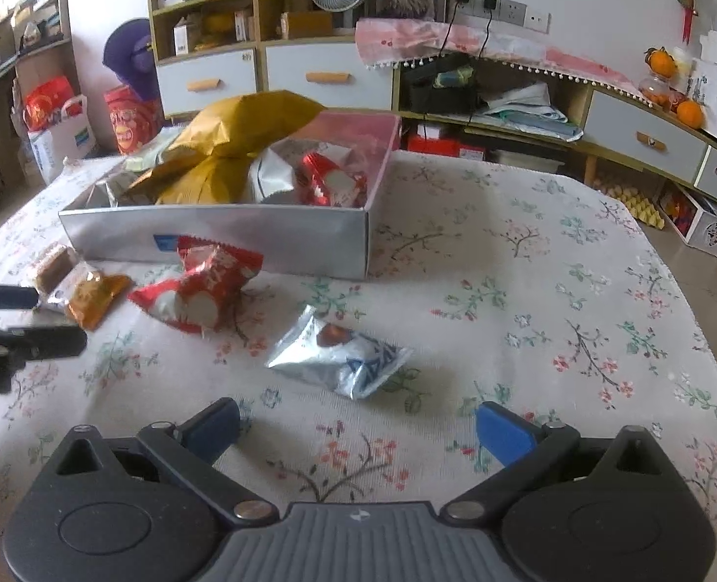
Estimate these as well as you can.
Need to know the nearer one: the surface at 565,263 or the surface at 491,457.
The surface at 491,457.
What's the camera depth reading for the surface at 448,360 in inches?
7 inches.
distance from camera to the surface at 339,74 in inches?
34 inches.
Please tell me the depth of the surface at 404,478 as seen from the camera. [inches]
5 inches.
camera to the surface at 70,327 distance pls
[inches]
6 inches.
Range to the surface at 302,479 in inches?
5 inches.
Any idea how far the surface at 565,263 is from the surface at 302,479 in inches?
9 inches.
